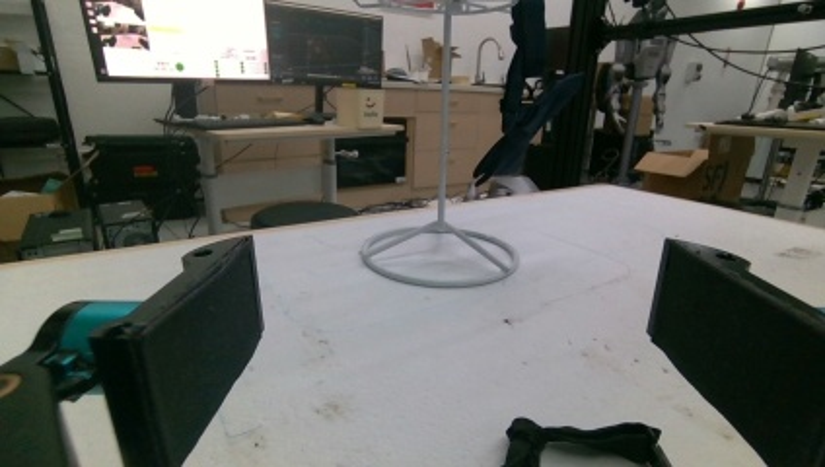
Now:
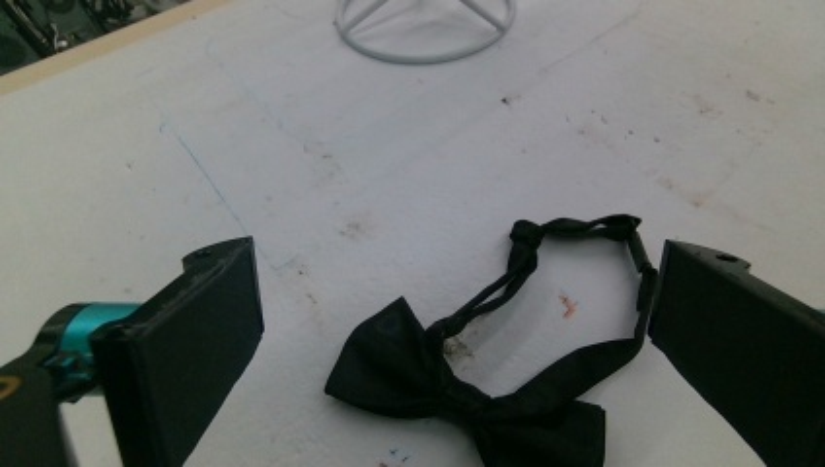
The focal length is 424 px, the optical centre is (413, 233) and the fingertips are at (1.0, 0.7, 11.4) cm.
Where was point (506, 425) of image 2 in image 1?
out of view
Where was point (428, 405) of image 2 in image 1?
out of view
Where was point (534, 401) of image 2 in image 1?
out of view
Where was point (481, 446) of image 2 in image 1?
out of view
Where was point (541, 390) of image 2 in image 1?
out of view
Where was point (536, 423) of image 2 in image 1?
out of view
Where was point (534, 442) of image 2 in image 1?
out of view
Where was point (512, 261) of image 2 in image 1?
[509, 459]
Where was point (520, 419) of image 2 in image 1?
out of view
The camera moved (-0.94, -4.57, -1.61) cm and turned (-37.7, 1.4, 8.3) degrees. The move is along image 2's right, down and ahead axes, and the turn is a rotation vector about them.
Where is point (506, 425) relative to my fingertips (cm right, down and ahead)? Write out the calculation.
In image 1: out of view, so can't triangulate
Depth by eye: about 14.5 cm
Right of the camera = (x - centre x) * depth / focal length = (506 - 413) * 14.5 / 424 = 3.2 cm
Down from the camera = (y - centre y) * depth / focal length = (425 - 233) * 14.5 / 424 = 6.6 cm
Offset = (right, down, depth) - fingertips = (3.2, 6.6, 14.5) - (1.0, 0.7, 11.4) = (2.2, 5.9, 3.1) cm
Between the fingers? no
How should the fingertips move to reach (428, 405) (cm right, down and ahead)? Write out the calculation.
In image 1: out of view, so can't triangulate
Depth by eye: about 15.3 cm
Right of the camera = (x - centre x) * depth / focal length = (428 - 413) * 15.3 / 424 = 0.5 cm
Down from the camera = (y - centre y) * depth / focal length = (405 - 233) * 15.3 / 424 = 6.2 cm
Offset = (right, down, depth) - fingertips = (0.5, 6.2, 15.3) - (1.0, 0.7, 11.4) = (-0.5, 5.5, 3.9) cm
Between the fingers? no
